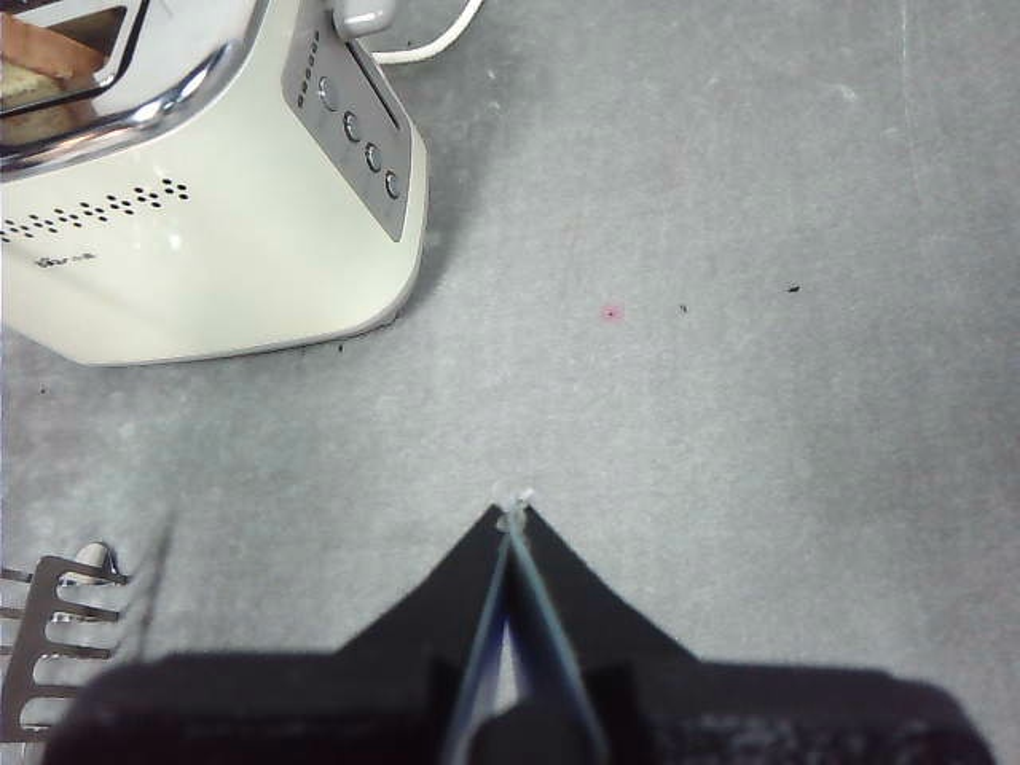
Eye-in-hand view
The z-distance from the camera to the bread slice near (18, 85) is 27.6 cm.
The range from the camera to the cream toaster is 28.6 cm.
